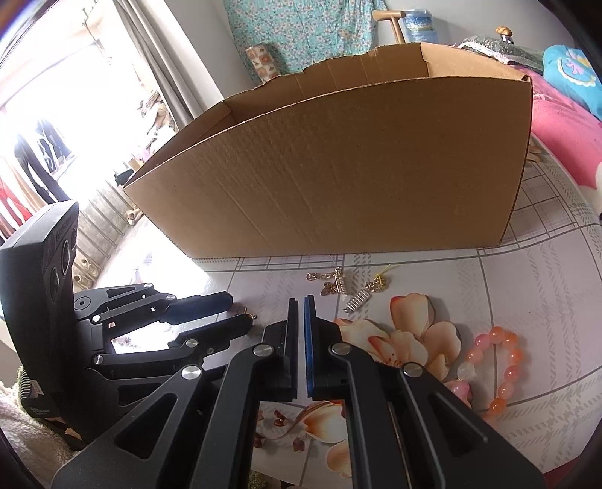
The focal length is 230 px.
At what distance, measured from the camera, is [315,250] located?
171 millimetres

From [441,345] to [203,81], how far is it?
1.980 m

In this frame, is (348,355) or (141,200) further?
(141,200)

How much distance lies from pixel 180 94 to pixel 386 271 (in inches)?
78.25

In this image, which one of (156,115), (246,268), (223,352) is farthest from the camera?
(156,115)

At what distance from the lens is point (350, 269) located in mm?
159

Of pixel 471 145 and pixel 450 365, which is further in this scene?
pixel 450 365

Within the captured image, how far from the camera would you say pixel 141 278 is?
0.269m

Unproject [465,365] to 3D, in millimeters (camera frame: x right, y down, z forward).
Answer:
(90, 62, 88)

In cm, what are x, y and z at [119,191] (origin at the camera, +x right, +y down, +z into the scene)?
(-191.1, -61.1, 186.0)

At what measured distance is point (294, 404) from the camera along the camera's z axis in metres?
0.114

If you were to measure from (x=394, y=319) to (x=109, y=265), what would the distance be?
2.446 meters

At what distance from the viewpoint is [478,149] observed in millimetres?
72

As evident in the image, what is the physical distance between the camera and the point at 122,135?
1767 millimetres

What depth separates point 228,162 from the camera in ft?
0.379

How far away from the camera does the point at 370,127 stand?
8.2cm

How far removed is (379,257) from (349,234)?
0.029m
